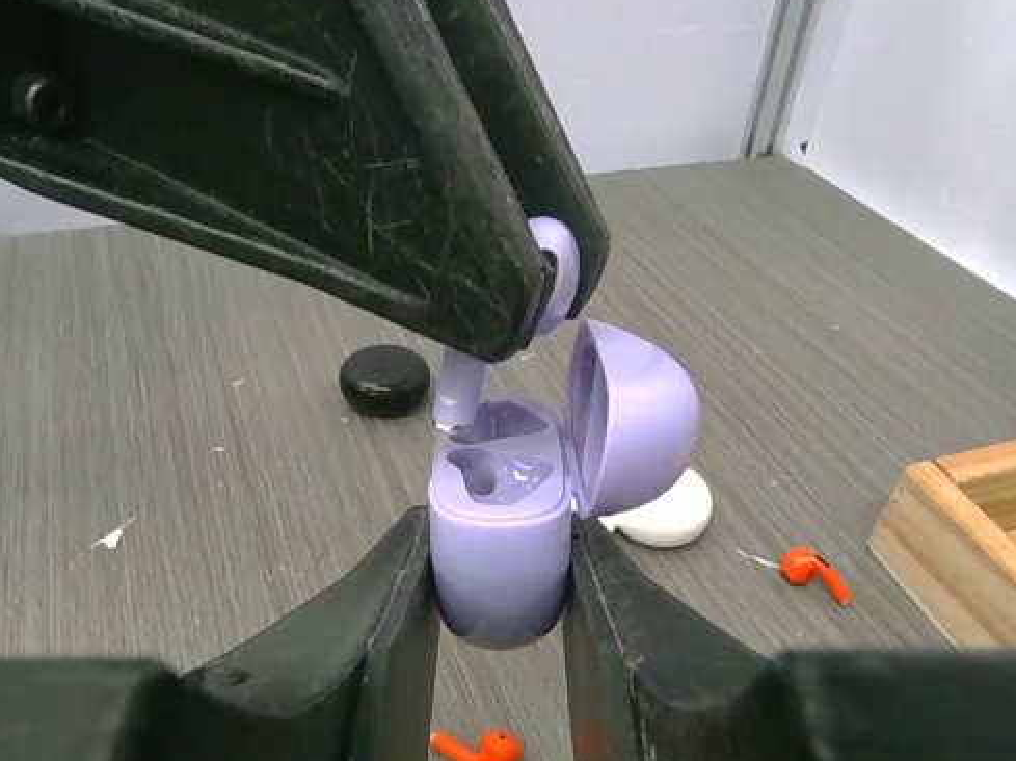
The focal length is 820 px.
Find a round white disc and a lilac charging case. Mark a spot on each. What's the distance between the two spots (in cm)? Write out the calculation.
Round white disc: pixel (670, 522), depth ≈ 36.9 cm
Lilac charging case: pixel (516, 473), depth ≈ 11.6 cm
Offset in the image plane ≈ 7.9 cm
Depth offset = 36.9 − 11.6 = 25.3 cm
Distance = √(offset in the image plane² + depth offset²) = √(7.9² + 25.3²) = 26.5 cm
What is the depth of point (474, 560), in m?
0.11
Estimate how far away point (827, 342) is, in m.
0.52
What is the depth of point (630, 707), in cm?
6.2
